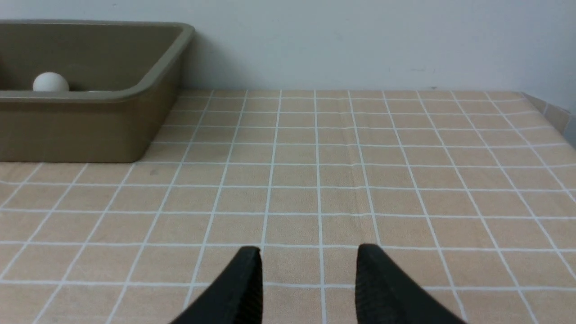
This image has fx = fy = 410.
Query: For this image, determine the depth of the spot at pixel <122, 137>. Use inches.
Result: Close to 15.8 inches.
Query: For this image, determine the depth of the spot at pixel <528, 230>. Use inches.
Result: Close to 14.2 inches.
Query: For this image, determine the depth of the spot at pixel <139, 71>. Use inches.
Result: Close to 21.8 inches.
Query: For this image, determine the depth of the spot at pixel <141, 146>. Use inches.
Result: Close to 17.0 inches.
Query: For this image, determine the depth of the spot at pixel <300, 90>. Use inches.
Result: Close to 23.4 inches.
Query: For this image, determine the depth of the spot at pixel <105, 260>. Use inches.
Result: Close to 12.7 inches.
